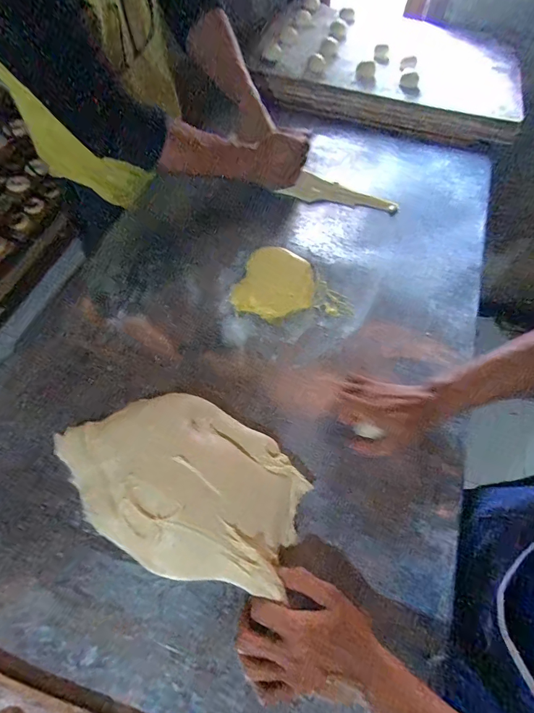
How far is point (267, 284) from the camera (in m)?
0.581
